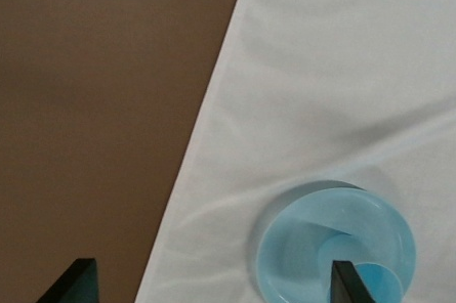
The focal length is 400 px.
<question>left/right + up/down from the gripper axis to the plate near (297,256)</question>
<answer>right 7.9 centimeters, down 10.9 centimeters</answer>
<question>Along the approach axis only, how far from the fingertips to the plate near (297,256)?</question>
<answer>29.2 centimeters</answer>
